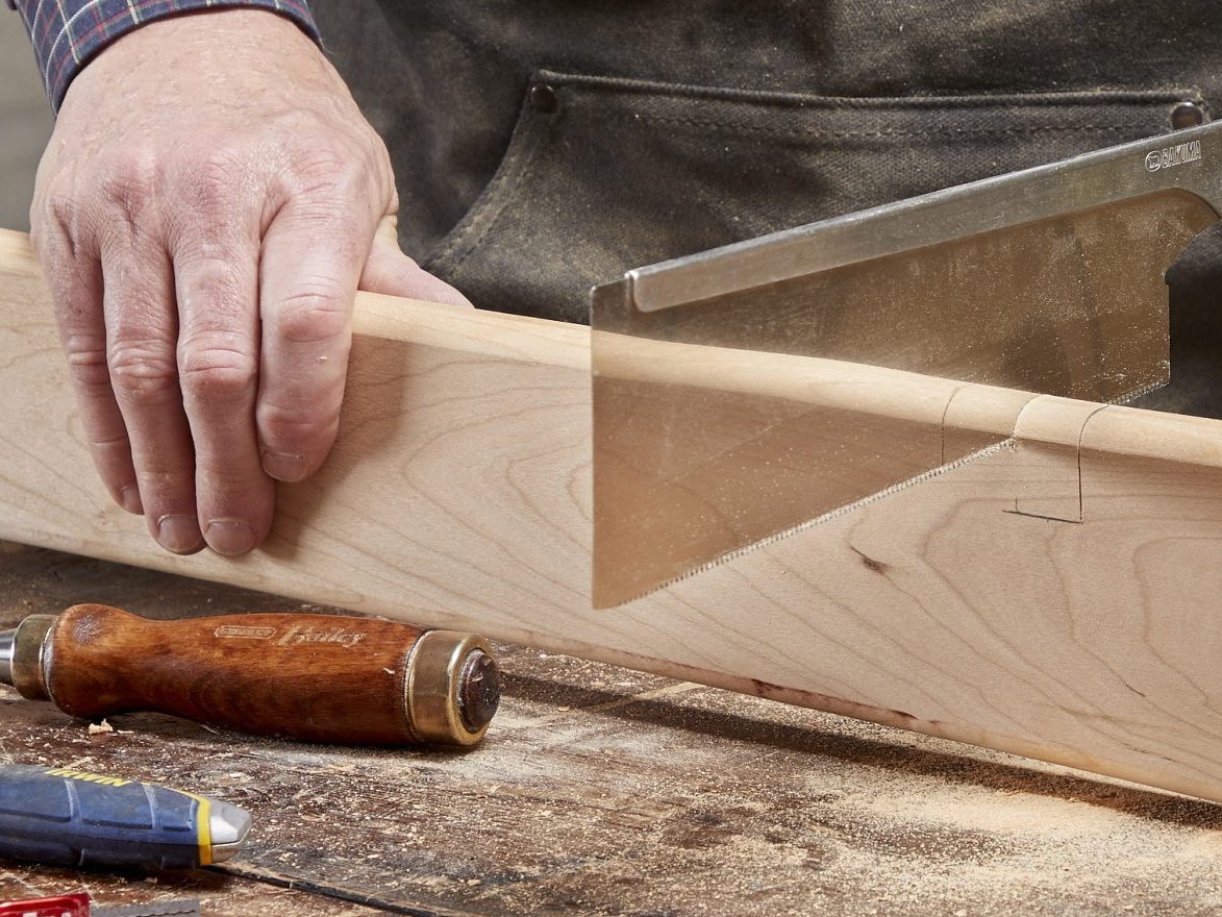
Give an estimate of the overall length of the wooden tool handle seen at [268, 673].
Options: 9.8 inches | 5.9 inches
5.9 inches
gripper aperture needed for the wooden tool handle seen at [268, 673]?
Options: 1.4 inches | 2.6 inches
1.4 inches
